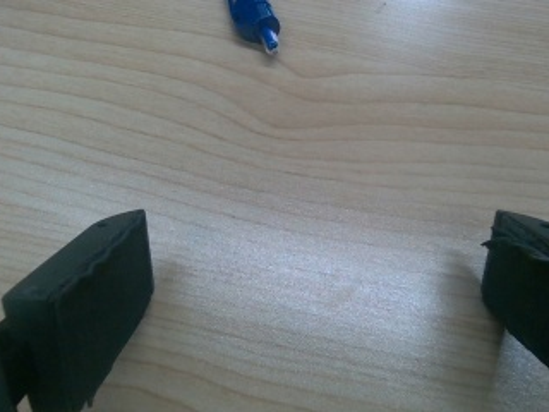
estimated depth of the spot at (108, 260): 7.0 cm.
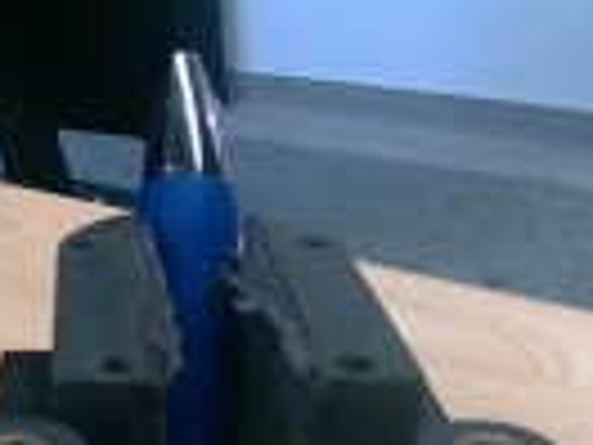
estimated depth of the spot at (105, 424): 7.4 cm.
